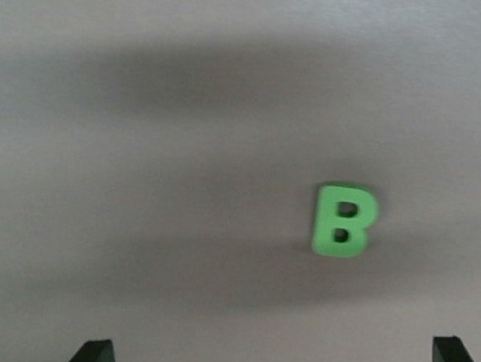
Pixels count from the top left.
Q1. How much jaw opening does the green letter at (345, 206) require in mm?
A1. 24

Q2. Guess how far the green letter at (345, 206) is from the lens. [mm]
A2. 232

